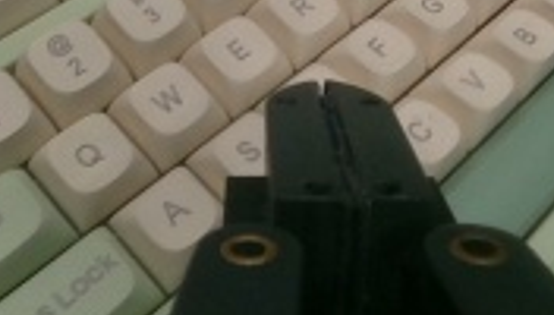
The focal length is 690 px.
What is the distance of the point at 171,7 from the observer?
0.141 meters

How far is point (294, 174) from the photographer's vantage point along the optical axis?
0.079 m

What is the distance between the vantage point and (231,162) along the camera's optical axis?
130 millimetres

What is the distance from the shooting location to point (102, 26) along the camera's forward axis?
0.141m

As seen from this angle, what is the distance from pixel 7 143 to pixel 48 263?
0.076 feet

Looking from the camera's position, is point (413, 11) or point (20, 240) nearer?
point (20, 240)

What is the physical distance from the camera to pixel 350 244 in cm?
7.7

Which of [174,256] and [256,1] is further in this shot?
[256,1]

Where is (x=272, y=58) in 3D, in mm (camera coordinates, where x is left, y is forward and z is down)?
(1, 143, -21)

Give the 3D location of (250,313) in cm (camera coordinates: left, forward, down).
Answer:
(0.2, 6.2, 1.4)

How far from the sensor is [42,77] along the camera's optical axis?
12.9 cm

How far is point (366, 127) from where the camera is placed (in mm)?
86

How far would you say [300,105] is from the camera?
0.291 feet

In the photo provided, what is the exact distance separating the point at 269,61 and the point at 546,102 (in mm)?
60

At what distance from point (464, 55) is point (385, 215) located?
3.42 inches

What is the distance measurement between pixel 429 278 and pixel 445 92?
0.081 metres

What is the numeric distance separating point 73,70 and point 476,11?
3.65 inches

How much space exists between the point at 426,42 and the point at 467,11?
0.044 ft

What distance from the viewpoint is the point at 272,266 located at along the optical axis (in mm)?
68

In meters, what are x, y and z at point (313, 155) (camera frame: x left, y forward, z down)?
(-0.004, 0.081, 0.000)

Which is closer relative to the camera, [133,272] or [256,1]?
[133,272]
